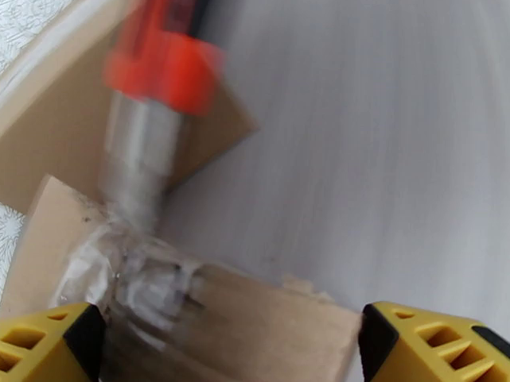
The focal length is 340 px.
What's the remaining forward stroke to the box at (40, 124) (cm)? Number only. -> 14.0
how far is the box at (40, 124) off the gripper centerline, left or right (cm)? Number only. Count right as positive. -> -13.3
